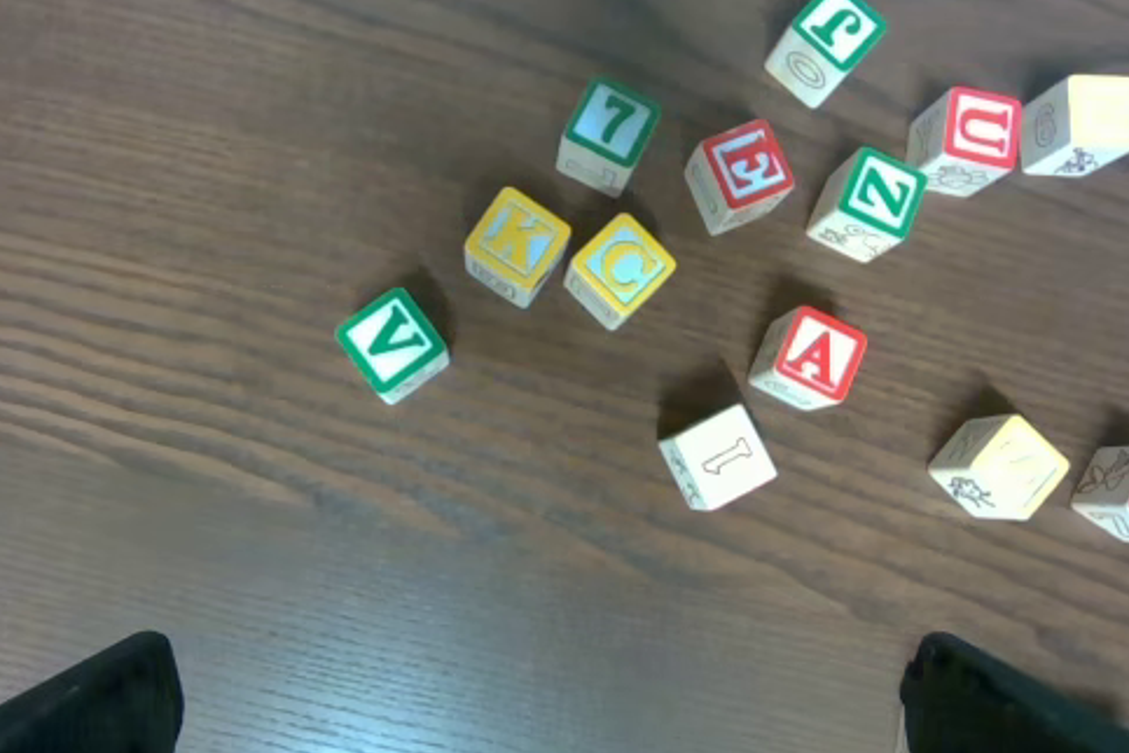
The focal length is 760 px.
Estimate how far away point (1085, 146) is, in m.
0.30
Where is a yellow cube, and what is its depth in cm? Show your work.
Pixel: (620, 267)
Edges: (583, 305), (653, 236)
Apparent span = sqrt((653 - 583)^2 + (305 - 236)^2) = 98 px
Real span: about 3.7 cm
Depth = focal length * real span / apparent span = 760 * 3.7 / 98 = 28.7 cm
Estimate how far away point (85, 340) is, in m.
0.30
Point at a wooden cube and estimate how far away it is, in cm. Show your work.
Pixel: (1001, 468)
Edges: (959, 429), (1037, 506)
Apparent span = sqrt((1037 - 959)^2 + (506 - 429)^2) = 110 px
Real span: about 4.0 cm
Depth = focal length * real span / apparent span = 760 * 4.0 / 110 = 27.6 cm
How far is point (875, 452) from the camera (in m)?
0.31
